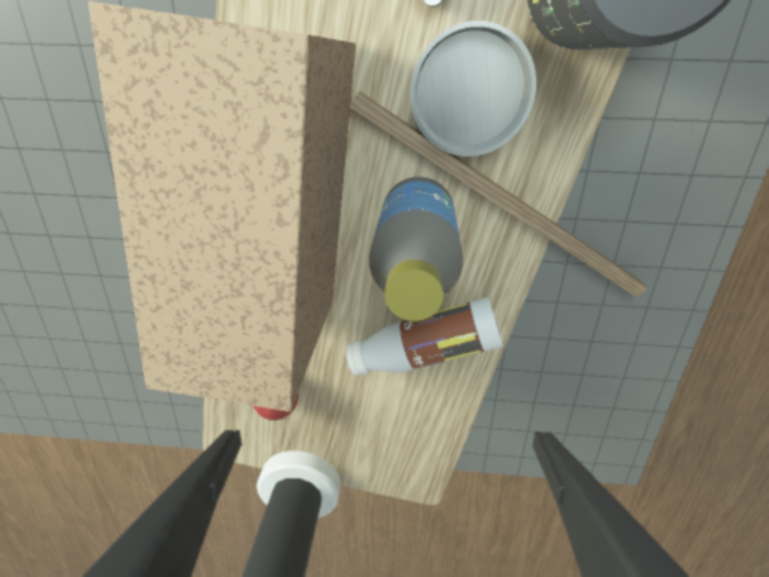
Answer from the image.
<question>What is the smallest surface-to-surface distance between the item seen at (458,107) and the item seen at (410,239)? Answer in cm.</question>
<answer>2.5</answer>
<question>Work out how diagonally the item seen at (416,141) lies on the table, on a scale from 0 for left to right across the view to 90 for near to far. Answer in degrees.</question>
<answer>32</answer>
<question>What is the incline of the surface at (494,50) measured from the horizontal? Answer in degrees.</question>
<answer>0</answer>
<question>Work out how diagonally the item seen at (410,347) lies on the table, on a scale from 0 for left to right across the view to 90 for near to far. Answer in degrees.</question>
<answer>21</answer>
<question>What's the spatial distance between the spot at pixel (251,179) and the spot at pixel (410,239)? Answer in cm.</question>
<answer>8.8</answer>
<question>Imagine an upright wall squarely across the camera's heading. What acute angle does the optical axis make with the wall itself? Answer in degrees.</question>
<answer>28</answer>
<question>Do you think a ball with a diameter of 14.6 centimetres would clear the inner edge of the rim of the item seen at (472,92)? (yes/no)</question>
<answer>No</answer>
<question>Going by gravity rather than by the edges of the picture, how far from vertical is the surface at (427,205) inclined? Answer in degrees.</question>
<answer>0</answer>
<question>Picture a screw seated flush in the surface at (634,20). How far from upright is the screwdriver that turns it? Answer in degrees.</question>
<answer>0</answer>
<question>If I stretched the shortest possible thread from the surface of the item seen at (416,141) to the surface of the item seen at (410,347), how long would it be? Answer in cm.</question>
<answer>6.5</answer>
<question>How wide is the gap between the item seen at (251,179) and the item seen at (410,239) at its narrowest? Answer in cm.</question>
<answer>3.2</answer>
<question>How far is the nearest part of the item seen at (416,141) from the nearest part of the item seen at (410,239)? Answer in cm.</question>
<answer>1.2</answer>
